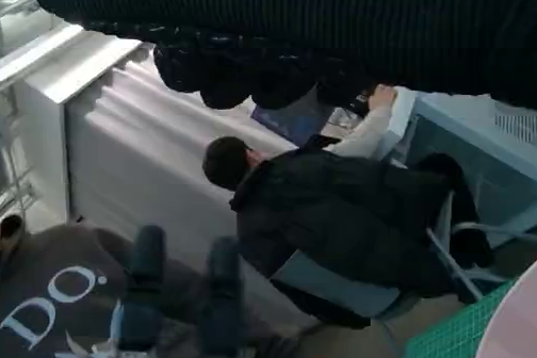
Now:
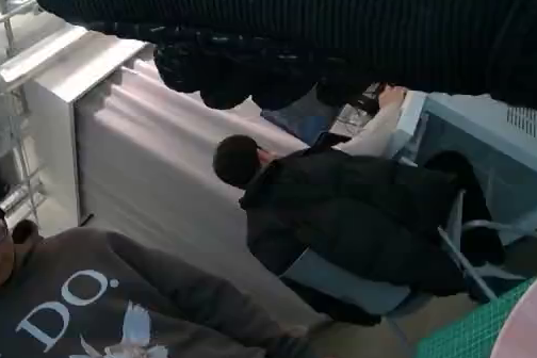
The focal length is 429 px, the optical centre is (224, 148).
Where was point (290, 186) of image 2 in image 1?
[280, 188]
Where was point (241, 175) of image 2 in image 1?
[230, 176]
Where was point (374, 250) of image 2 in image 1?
[363, 252]
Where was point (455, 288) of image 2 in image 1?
[443, 289]
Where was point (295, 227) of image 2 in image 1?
[285, 228]
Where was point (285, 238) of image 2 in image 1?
[274, 239]
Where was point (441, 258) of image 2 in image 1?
[430, 259]
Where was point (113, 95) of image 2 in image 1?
[104, 96]
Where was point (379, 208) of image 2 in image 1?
[369, 209]
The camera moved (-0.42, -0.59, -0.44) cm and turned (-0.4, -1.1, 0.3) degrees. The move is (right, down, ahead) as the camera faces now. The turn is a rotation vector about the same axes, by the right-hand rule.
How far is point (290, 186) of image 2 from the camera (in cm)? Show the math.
Same point in image 1: (280, 188)
Lens distortion: small
Corrected for the turn = (280, 188) rotated by (0.4, 1.1, -0.3) degrees = (289, 185)
Shift in x = 289 − 290 = -1 px, too small to triangulate
Depth by eye ≈ 127.2 cm
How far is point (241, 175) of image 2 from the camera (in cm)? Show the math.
Same point in image 1: (230, 176)
Lens distortion: small
Corrected for the turn = (230, 176) rotated by (0.4, 1.1, -0.3) degrees = (238, 173)
Shift in x = 238 − 241 = -3 px, too small to triangulate
Depth by eye ≈ 154.5 cm
